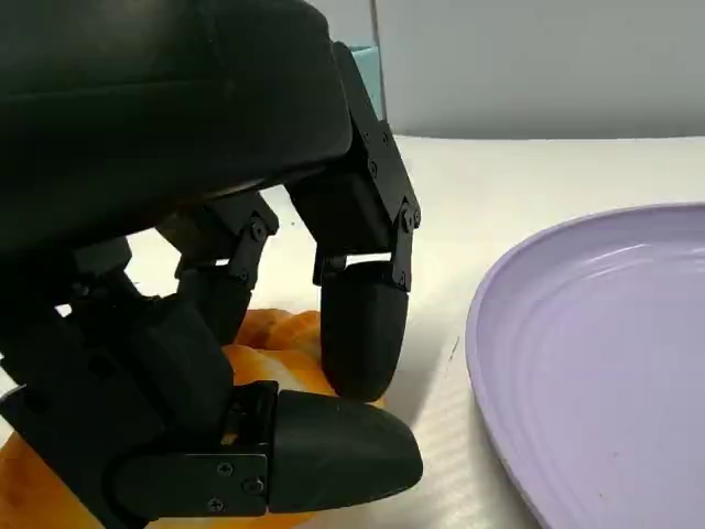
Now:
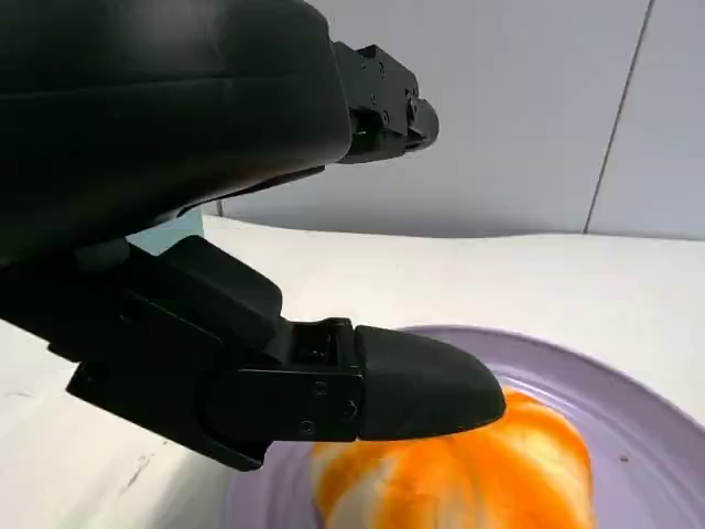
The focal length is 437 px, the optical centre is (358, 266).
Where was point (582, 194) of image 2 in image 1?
out of view
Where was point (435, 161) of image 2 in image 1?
[673, 27]
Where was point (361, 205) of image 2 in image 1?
[562, 100]
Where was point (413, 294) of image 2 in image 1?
[649, 186]
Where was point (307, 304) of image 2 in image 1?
[512, 197]
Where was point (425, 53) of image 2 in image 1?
out of view
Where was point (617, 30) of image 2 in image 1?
out of view
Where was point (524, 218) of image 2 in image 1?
out of view
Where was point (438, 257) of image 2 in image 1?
[674, 149]
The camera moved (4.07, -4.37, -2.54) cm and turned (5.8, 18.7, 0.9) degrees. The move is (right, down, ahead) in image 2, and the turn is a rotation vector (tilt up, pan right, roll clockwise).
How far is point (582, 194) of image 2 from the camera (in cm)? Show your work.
Match in image 1: out of view, so can't triangulate
Estimated depth ≈ 41.4 cm
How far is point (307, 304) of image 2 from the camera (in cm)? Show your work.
Match in image 1: (512, 197)
Lens distortion: small
Without the rotation = (512, 197) rotated by (-5.8, -18.7, -0.9) degrees = (362, 244)
Parallax in y = 244 - 304 = -60 px
Pixels from centre = 244 - 266 = -22 px
Depth = (focal length · move down - pixels from centre · move ahead) / parallax = (437 · (-4.37) - (-22) · (-2.54)) / (-60) = (-1909.69 - 55.88) / (-60) = -1965.57 / (-60) = 32.8 cm
